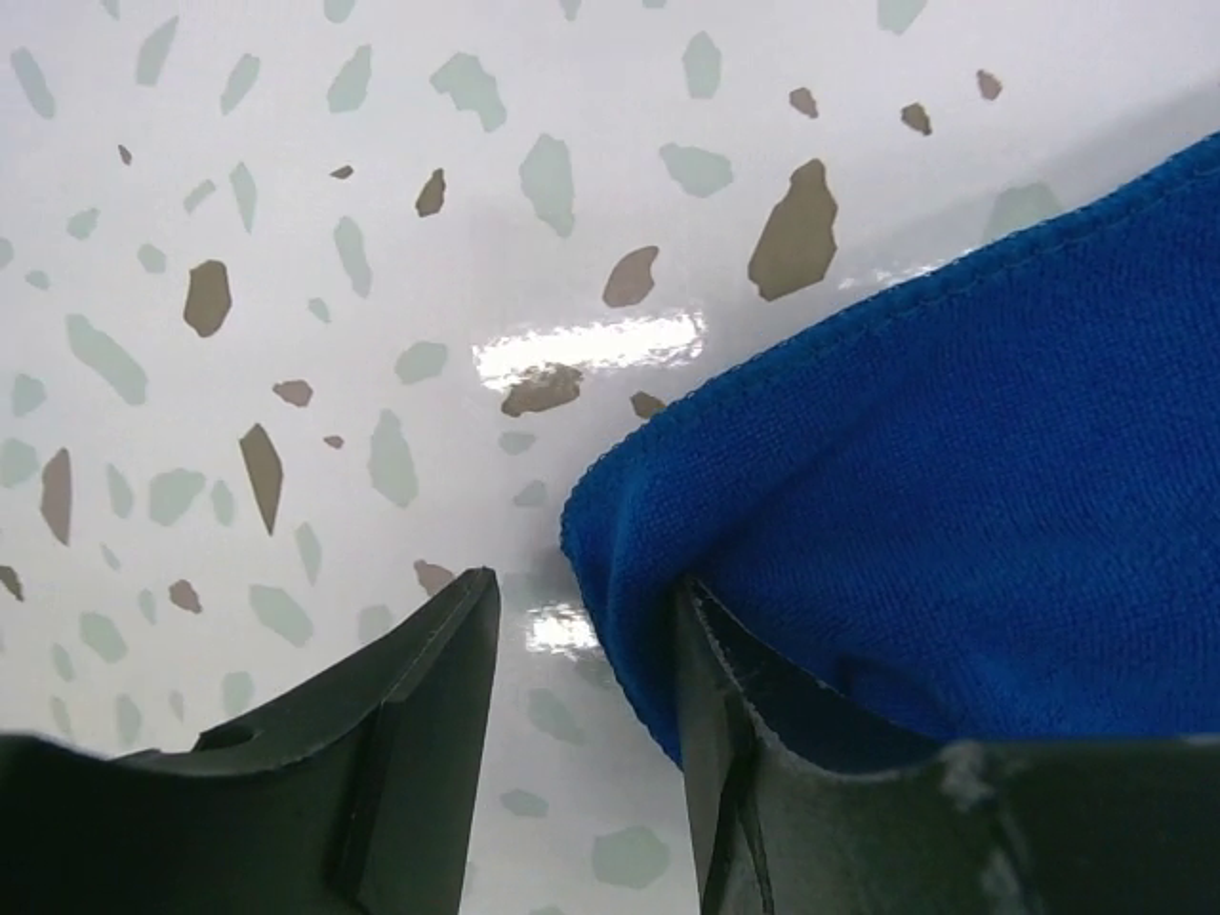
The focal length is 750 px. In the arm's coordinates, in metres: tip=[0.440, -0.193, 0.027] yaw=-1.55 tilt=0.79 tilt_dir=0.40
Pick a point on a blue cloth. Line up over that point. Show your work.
Blue cloth: at (946, 496)
Going straight down, the gripper lands at: (586, 582)
Offset right in the picture ≈ 0.066 m
Offset up in the picture ≈ 0.022 m
Picture right, in the arm's axes = (cos(yaw), sin(yaw)) = (cos(-1.55), sin(-1.55)) = (0.021, -1.000)
Picture up, in the arm's axes = (-sin(yaw), cos(yaw)) = (1.000, 0.021)
Move = offset right × picture right + offset up × picture up = 0.066 × (0.021, -1.000) + 0.022 × (1.000, 0.021) = (0.023, -0.066) m
New position = tip + move = (0.440, -0.193) + (0.023, -0.066) = (0.463, -0.259) m
Distance to move = √(0.023² + (-0.066)²) = 0.070 m
Already lined up (within 0.02 m)? 0.070 ≥ 0.02, so no
